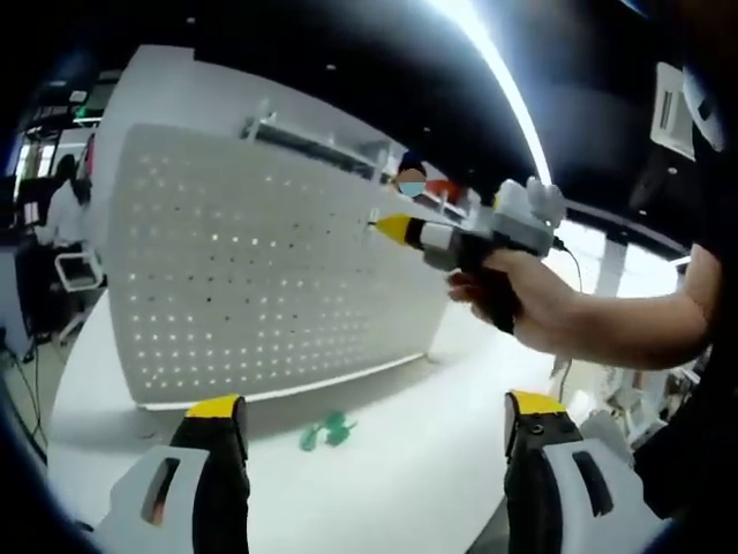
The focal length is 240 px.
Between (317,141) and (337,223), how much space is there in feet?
7.388

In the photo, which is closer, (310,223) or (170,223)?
(170,223)

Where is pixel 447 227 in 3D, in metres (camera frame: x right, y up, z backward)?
(0.067, 0.049, -0.210)

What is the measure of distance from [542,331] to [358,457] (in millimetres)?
293

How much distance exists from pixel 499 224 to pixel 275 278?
0.272m

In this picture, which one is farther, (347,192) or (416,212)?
(416,212)

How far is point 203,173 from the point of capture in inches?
7.88

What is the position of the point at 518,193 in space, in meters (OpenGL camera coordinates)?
(0.137, 0.084, -0.191)

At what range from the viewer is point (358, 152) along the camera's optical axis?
3128 mm

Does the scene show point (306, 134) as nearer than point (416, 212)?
No

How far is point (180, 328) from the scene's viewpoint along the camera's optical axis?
0.232 m

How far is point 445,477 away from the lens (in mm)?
270

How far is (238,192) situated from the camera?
0.236 meters

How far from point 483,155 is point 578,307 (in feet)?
13.887

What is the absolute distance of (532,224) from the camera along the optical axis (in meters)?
0.184

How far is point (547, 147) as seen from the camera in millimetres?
2399

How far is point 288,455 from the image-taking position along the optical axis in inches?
10.17

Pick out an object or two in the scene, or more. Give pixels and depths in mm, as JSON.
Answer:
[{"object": "white table", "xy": [404, 485], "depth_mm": 250}, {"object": "white perforated mounting plate", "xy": [265, 277], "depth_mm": 297}]
